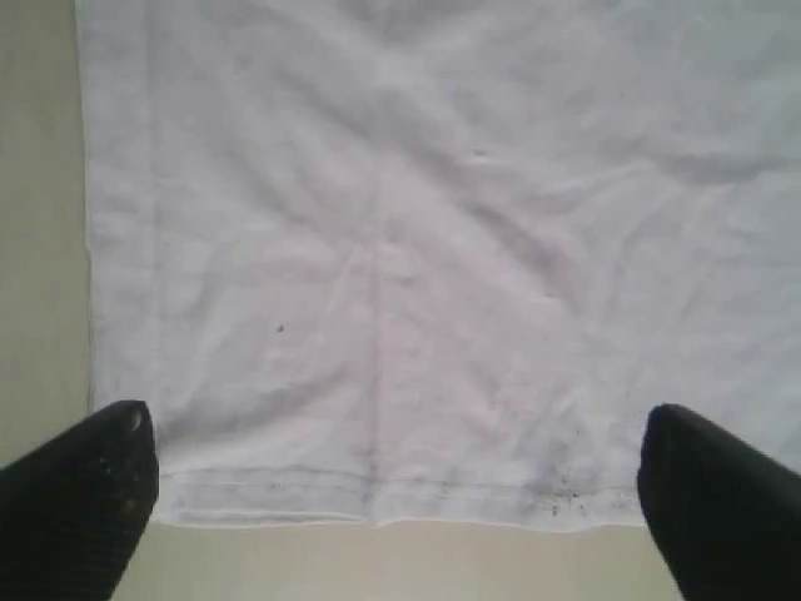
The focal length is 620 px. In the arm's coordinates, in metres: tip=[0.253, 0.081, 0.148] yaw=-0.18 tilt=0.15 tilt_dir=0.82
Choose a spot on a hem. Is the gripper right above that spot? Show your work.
Hem: pixel (377, 486)
Spot straight below the gripper: (364, 266)
Offset right in the picture ≈ 0.008 m
Offset up in the picture ≈ -0.108 m
Picture right, in the arm's axes = (cos(yaw), sin(yaw)) = (cos(-0.18), sin(-0.18)) = (0.984, -0.179)
Picture up, in the arm's axes = (-sin(yaw), cos(yaw)) = (0.179, 0.984)
Move = offset right × picture right + offset up × picture up = 0.008 × (0.984, -0.179) + (-0.108) × (0.179, 0.984) = (-0.011, -0.108) m
Goal = tip + move = (0.253, 0.081) + (-0.011, -0.108) = (0.242, -0.027) m
Length of the move = √((-0.011)² + (-0.108)²) = 0.109 m
Lined up (within 0.02 m)? 0.109 ≥ 0.02, so no
